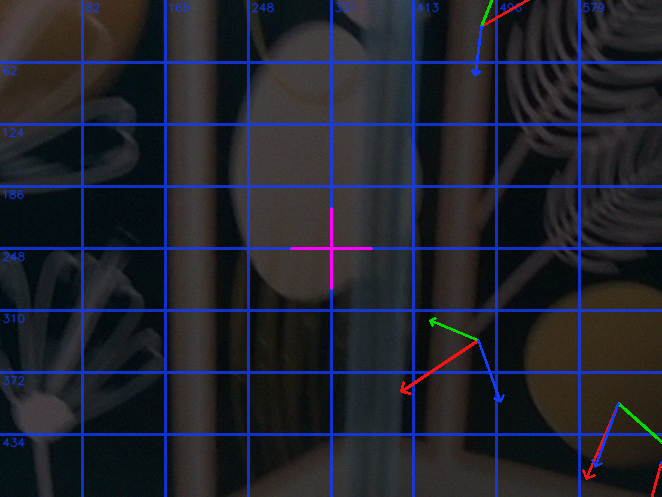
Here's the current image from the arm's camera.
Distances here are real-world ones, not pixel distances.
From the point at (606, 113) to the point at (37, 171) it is 47.0 centimeters.
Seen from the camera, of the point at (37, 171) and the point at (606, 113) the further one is the point at (606, 113).
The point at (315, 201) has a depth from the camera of 76.0 centimeters.
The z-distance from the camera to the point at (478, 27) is 76.3 centimeters.
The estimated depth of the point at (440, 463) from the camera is 84.4 centimeters.
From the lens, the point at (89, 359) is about 56.4 centimeters away.
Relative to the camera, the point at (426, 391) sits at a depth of 84.4 centimeters.
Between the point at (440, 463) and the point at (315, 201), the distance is 31.9 centimeters.
